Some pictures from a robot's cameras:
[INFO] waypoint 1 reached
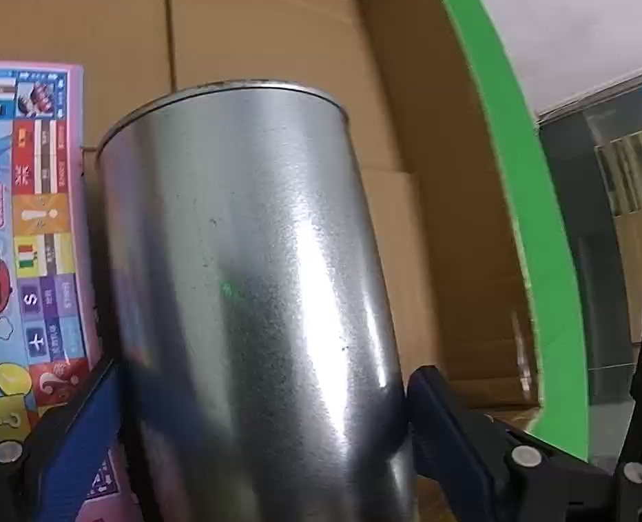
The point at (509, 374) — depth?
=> ~24.2 cm
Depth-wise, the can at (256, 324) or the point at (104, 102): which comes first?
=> the can at (256, 324)
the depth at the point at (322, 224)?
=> ~9.9 cm
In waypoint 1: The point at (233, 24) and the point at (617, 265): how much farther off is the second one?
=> ~170.5 cm
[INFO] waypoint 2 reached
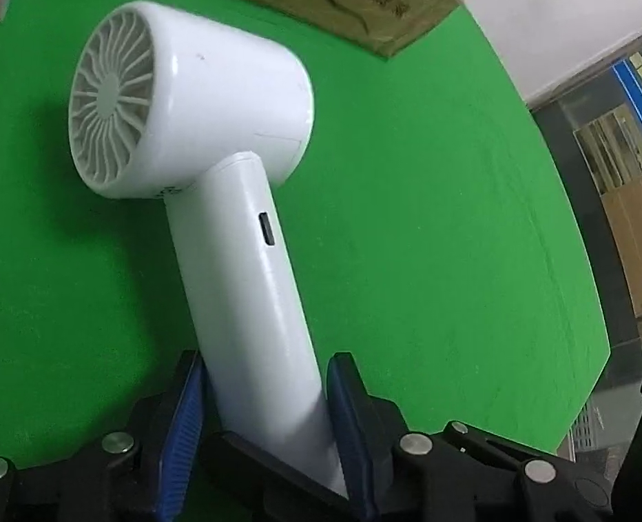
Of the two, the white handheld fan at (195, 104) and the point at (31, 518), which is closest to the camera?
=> the point at (31, 518)
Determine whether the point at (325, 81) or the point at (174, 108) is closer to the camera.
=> the point at (174, 108)
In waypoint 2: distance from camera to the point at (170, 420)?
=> ~8.4 cm
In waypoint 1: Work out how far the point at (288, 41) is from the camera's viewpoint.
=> ~23.7 cm
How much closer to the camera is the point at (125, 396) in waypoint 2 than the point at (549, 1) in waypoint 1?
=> 91.5 cm
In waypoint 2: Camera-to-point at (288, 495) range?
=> ~9.1 cm
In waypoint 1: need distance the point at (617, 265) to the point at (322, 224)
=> ~245.3 cm
